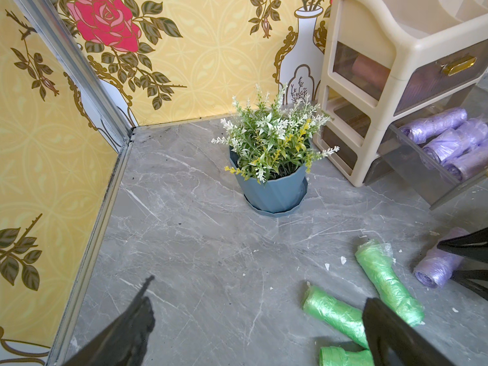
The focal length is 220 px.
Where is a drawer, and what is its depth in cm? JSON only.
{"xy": [434, 183], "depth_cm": 29.2}
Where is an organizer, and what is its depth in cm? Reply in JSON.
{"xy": [408, 52], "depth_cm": 24.6}
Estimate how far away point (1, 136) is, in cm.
33.8
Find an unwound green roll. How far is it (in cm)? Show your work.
Pixel: (333, 311)
Endpoints: (332, 326), (346, 304)
Size in the image = sqrt((346 - 332)**2 + (326 - 304)**2) = 26 px
Physical size ~ 3.4 cm
Distance = focal length * physical size / size in the image = 220 * 3.4 / 26 = 28.8 cm
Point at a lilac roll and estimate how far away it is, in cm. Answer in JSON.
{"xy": [434, 270], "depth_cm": 31.0}
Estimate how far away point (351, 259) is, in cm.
36.2
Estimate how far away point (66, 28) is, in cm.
45.1
